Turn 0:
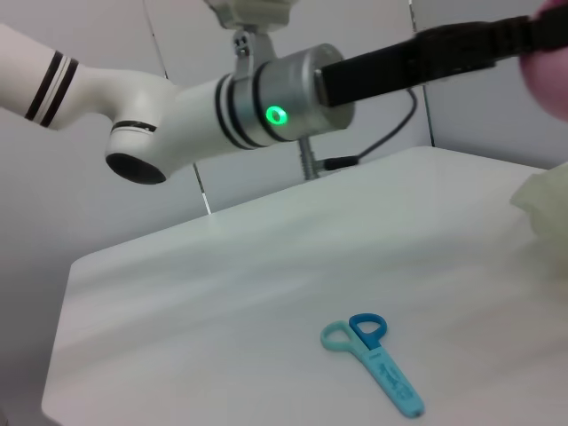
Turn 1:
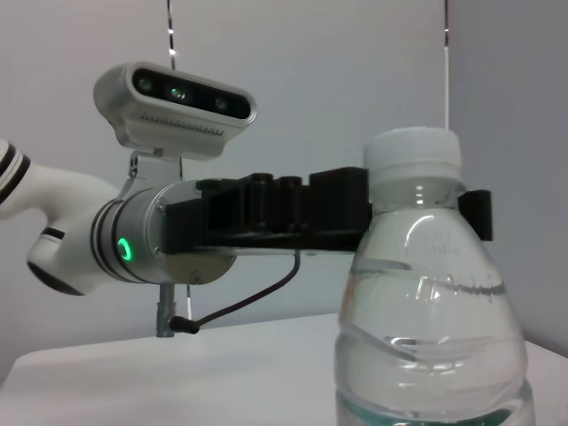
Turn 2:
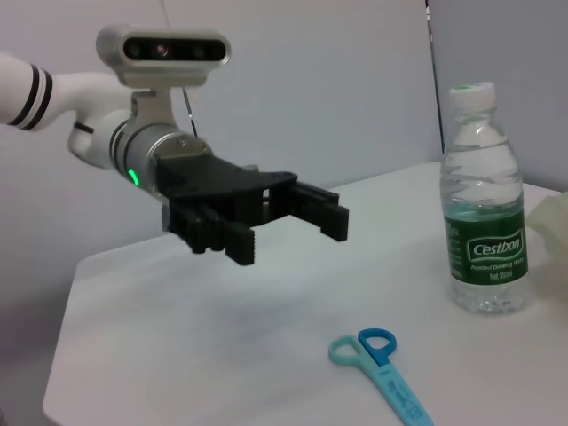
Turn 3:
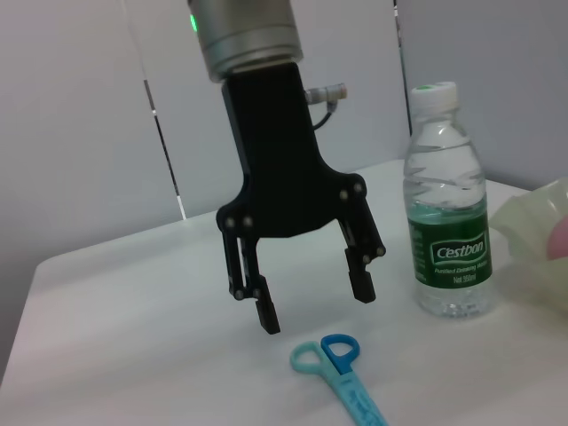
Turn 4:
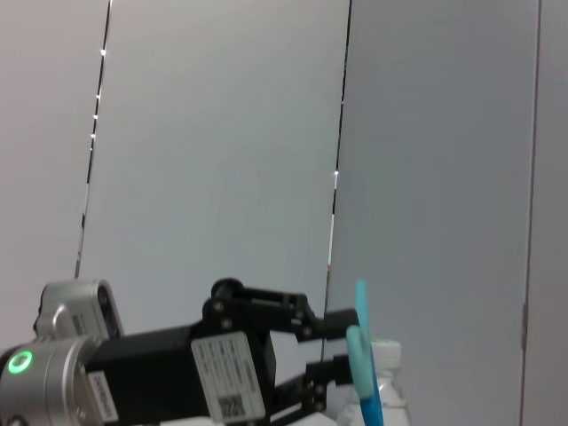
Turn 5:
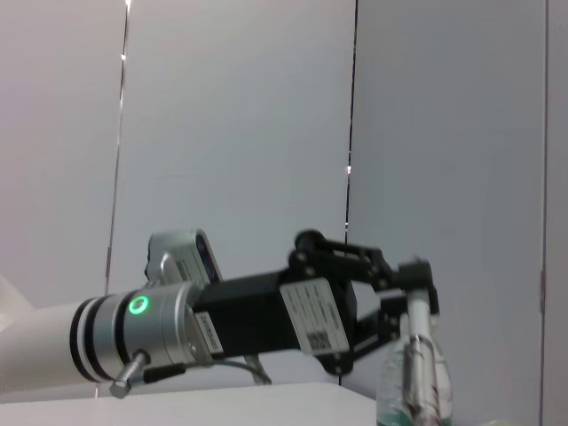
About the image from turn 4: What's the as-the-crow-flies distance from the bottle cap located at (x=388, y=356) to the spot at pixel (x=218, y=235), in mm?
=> 491 millimeters
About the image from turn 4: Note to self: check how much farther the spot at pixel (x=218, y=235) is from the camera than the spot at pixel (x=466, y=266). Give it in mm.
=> 192 millimeters
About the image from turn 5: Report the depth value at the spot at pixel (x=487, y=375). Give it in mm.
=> 652 millimeters
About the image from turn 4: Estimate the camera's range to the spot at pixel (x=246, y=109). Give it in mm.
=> 869 millimeters
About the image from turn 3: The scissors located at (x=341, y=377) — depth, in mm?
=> 369 millimeters
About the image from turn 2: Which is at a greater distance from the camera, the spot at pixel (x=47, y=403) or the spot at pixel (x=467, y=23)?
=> the spot at pixel (x=467, y=23)
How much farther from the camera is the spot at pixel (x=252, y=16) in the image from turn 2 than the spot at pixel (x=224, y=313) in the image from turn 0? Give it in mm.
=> 279 millimeters
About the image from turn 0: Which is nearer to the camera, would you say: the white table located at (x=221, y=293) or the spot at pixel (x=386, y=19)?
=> the white table located at (x=221, y=293)
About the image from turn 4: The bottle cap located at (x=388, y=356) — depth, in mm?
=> 394 millimeters
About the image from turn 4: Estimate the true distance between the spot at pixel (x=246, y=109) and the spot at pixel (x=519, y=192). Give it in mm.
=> 446 millimeters
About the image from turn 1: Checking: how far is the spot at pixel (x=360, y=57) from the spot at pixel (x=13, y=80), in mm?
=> 458 millimeters
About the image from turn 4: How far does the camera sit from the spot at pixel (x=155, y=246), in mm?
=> 801 millimeters
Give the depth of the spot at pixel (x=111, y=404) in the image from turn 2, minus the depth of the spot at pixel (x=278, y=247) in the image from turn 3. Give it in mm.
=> -220 millimeters
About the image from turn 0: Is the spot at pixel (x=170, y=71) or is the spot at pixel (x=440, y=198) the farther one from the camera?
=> the spot at pixel (x=170, y=71)
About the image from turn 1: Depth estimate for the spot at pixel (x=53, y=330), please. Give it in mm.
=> 709 millimeters
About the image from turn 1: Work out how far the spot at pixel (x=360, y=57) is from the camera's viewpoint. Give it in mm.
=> 771 millimeters
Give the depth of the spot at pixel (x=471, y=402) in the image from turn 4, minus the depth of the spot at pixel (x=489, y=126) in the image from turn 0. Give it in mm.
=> -151 millimeters
